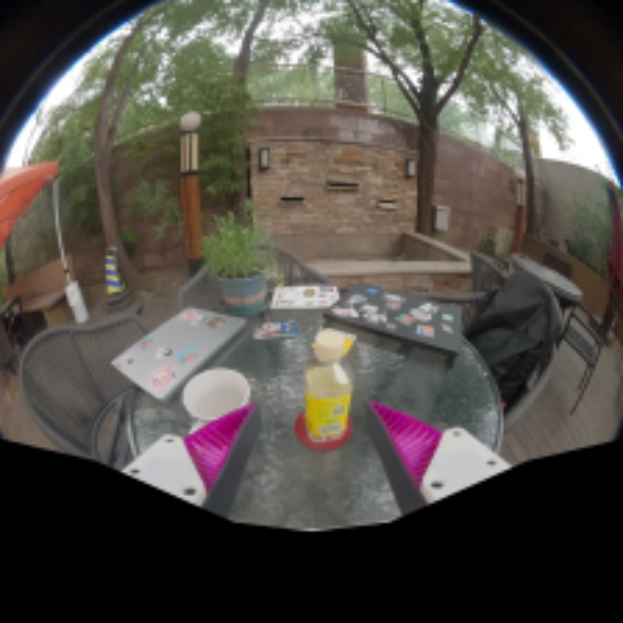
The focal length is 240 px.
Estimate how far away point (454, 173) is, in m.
3.119
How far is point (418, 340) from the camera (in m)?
0.528
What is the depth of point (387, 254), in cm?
354.0
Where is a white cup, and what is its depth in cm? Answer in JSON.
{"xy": [209, 393], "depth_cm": 31.3}
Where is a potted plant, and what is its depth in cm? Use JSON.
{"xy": [240, 257], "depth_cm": 59.1}
